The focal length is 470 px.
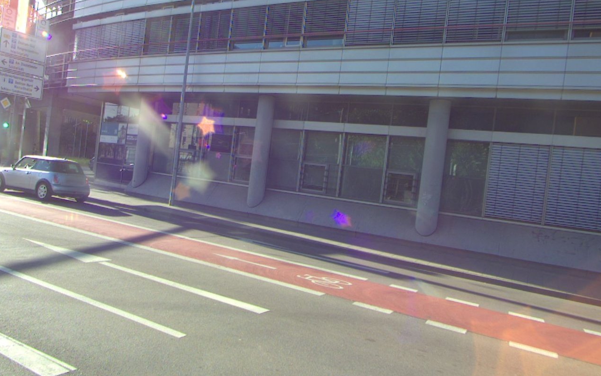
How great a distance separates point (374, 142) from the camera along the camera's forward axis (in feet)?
52.5

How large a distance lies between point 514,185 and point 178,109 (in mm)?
13009

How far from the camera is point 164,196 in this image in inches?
730

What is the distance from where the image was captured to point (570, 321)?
8.10 m

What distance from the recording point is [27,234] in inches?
327

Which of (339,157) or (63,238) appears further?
(339,157)

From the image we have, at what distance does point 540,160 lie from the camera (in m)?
13.8

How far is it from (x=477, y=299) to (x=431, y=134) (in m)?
6.47

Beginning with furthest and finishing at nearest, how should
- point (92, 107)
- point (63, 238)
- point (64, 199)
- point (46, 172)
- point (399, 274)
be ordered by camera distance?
point (92, 107) > point (64, 199) > point (46, 172) > point (399, 274) > point (63, 238)

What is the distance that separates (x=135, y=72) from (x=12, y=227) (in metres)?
11.7

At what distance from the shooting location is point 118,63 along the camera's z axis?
19570mm

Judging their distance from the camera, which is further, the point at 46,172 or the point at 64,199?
the point at 64,199

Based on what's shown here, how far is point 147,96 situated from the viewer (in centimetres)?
1930

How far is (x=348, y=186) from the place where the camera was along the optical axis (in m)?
16.1

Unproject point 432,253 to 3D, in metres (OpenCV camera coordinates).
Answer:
(3.69, 1.76, 13.60)

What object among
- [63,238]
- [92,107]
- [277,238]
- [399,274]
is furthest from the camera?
[92,107]

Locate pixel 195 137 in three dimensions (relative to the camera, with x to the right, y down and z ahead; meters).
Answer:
(-4.45, -2.06, 19.32)

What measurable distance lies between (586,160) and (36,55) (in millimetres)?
22690

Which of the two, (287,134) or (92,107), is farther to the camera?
(92,107)

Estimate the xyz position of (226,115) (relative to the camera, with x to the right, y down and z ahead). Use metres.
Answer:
(-2.96, -2.77, 18.35)

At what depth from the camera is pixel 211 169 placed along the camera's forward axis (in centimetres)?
1858

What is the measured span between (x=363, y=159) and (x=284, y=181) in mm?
3008

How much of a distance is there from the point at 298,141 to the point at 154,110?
22.6ft
